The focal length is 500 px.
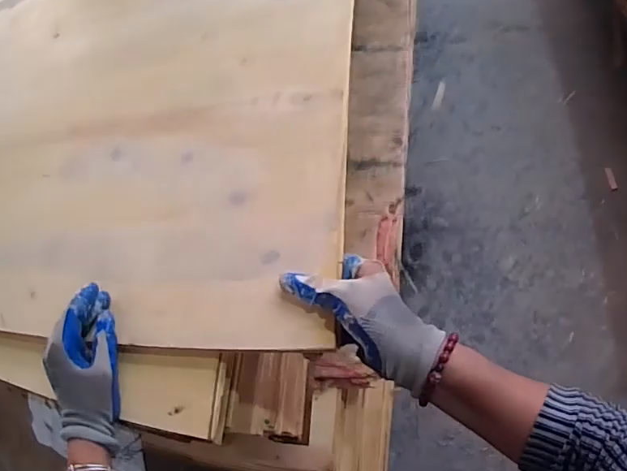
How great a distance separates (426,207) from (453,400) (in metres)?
1.29

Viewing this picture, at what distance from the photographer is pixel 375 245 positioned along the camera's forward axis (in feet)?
2.83

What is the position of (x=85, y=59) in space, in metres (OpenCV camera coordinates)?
(-0.414, -0.288, 0.773)

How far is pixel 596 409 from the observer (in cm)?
34.1

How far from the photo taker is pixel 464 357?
38.1 centimetres

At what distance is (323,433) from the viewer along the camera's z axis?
75.0 centimetres

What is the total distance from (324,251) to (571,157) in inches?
55.29

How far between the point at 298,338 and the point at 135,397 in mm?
189

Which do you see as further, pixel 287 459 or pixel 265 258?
pixel 287 459

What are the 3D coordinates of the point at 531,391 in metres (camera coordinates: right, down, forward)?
(0.168, 0.130, 0.359)

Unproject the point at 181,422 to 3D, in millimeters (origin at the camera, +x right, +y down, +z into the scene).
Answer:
(-131, 182, 450)

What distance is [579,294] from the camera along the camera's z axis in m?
1.36

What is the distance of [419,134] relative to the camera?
1758 mm

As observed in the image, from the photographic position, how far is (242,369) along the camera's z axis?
21.98 inches

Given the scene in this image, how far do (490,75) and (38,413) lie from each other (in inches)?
73.90

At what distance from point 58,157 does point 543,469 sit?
71.7 cm

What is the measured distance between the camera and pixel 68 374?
43.9cm

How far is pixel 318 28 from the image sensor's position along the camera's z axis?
2.037 ft

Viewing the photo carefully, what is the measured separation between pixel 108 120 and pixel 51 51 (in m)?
0.33
